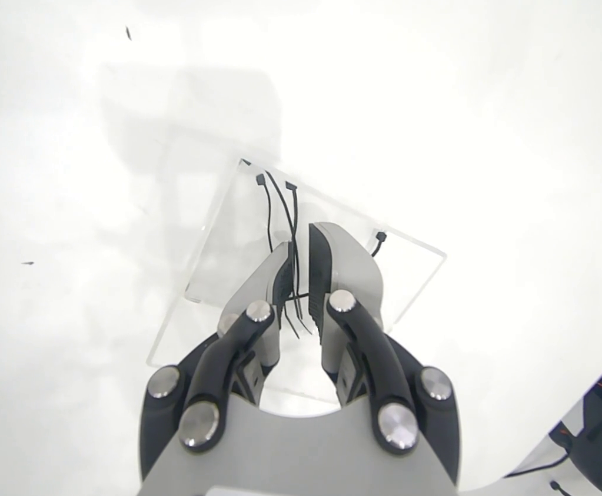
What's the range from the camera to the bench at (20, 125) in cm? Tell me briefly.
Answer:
Somewhere near 10.2 centimetres.
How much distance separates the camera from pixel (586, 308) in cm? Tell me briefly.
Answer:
It's 20.7 centimetres away.
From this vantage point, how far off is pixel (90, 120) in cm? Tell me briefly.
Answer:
Pixel (90, 120) sits about 10.5 centimetres away.
